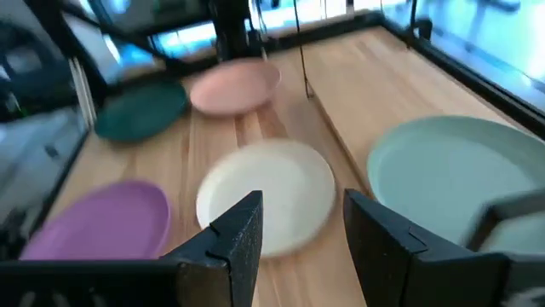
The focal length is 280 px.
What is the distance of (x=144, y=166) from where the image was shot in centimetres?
47.5

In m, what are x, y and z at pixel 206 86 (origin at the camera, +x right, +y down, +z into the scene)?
(-0.159, -0.149, 0.614)

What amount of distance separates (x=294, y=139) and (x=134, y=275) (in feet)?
1.39

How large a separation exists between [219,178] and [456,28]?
2.81m

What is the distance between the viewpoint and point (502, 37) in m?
2.15

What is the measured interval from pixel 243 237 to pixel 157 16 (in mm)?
1047

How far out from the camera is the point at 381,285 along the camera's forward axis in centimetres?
7.4

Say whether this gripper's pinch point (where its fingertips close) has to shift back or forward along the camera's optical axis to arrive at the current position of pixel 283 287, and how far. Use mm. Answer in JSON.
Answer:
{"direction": "forward", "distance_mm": 182}

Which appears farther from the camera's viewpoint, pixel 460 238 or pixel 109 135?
pixel 109 135

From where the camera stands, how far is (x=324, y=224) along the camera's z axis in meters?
0.34

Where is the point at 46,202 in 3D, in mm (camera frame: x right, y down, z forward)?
(-386, 81, 454)

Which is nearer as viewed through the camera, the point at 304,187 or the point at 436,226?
the point at 436,226

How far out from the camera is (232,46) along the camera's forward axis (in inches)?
26.72

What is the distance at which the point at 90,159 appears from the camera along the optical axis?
51.8 cm

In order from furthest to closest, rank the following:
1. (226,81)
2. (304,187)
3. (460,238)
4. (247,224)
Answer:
(226,81) → (304,187) → (460,238) → (247,224)

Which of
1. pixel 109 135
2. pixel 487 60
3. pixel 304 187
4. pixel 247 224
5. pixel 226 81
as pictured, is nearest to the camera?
pixel 247 224

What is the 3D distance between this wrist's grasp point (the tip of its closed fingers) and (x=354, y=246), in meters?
0.03

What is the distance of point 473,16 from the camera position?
2.47 m

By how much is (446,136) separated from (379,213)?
12.18 inches

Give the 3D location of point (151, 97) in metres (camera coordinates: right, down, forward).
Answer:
(-0.290, -0.128, 0.627)

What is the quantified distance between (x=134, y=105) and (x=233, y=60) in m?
0.26

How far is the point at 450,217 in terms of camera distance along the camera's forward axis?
275mm

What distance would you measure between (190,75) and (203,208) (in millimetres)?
439

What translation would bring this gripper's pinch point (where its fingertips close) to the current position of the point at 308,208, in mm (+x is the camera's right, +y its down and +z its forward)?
(29, 52, 247)

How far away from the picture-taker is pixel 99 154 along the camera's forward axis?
0.52 m

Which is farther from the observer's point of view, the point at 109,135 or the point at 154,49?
the point at 154,49

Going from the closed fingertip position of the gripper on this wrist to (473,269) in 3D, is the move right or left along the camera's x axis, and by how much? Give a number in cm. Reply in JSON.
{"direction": "right", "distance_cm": 2.1}
